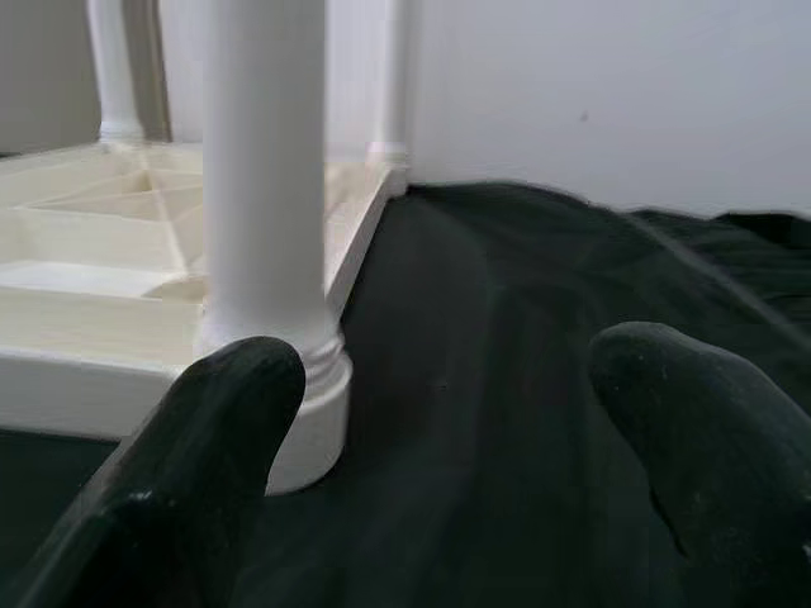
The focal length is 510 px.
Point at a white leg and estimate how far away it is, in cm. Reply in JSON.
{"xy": [122, 127], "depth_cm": 63.2}
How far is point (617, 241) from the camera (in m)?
0.469
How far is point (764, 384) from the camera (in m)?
0.069
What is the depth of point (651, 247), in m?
0.458
